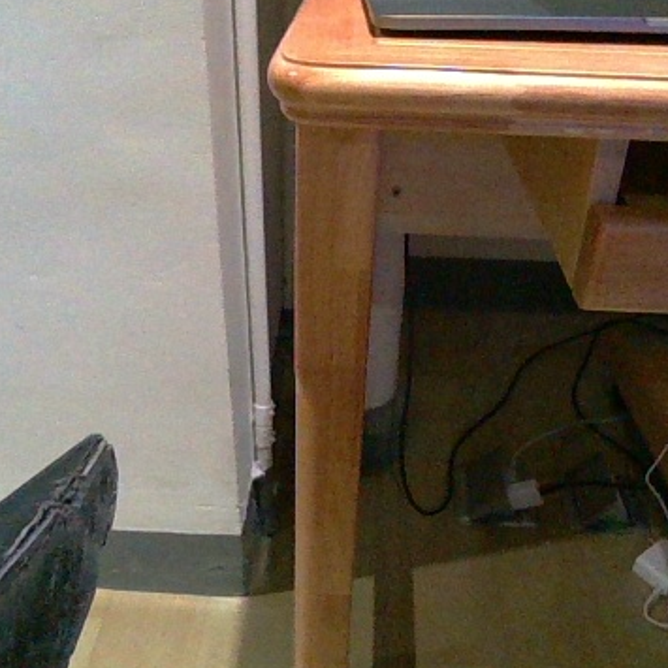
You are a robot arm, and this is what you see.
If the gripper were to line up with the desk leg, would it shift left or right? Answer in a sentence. From the hand's current position, the desk leg is to the left.
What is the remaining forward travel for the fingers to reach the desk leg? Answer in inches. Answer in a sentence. Depth-wise, along the approach, the desk leg lies in front of the fingers by 9.7 in.
